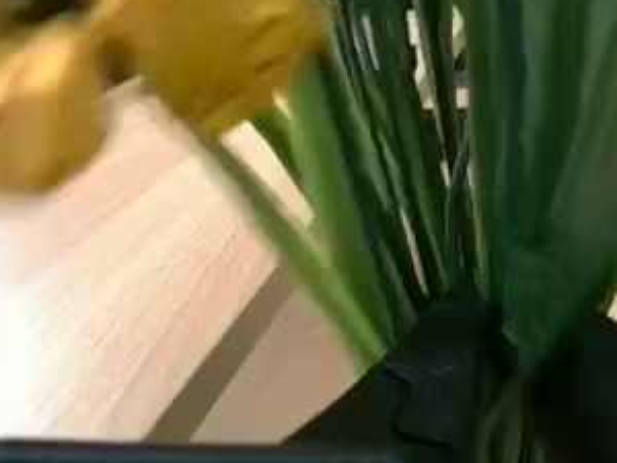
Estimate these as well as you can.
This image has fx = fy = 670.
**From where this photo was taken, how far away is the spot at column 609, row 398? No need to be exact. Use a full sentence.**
The z-distance from the camera to the spot at column 609, row 398 is 0.07 m.

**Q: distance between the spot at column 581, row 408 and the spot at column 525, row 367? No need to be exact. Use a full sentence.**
Between the spot at column 581, row 408 and the spot at column 525, row 367, the distance is 0.02 m.

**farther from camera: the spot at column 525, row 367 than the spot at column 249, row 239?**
no

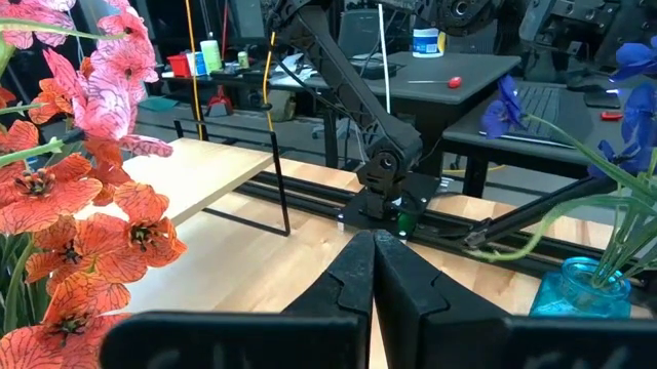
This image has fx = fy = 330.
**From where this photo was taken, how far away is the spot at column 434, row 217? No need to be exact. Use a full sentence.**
The z-distance from the camera to the spot at column 434, row 217 is 0.54 m.

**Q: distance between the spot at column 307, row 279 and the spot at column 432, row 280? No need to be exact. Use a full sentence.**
Between the spot at column 307, row 279 and the spot at column 432, row 280, the distance is 0.41 m.

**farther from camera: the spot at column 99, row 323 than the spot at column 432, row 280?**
yes

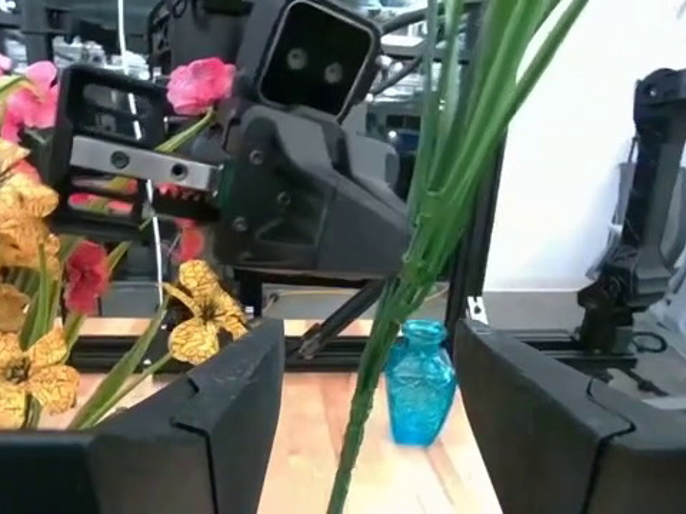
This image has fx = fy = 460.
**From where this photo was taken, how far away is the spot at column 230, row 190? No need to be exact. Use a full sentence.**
The z-distance from the camera to the spot at column 230, row 190 is 0.16 m.

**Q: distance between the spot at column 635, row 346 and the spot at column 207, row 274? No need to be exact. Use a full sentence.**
Between the spot at column 635, row 346 and the spot at column 207, row 274, the distance is 0.77 m.

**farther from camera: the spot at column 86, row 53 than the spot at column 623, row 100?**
no

